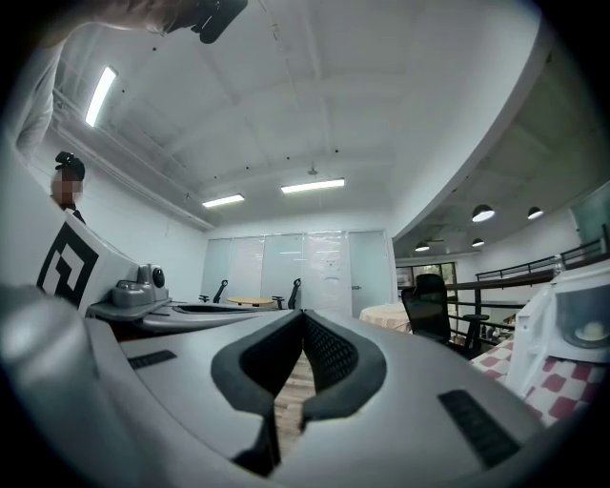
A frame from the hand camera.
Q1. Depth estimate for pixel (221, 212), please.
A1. Approximately 444.0 centimeters

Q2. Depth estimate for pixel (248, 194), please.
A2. Approximately 397.6 centimeters

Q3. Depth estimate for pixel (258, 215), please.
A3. Approximately 413.8 centimeters

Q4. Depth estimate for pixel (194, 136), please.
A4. Approximately 212.0 centimeters

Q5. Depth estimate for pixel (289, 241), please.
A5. Approximately 362.7 centimeters

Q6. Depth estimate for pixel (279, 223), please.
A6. Approximately 385.3 centimeters

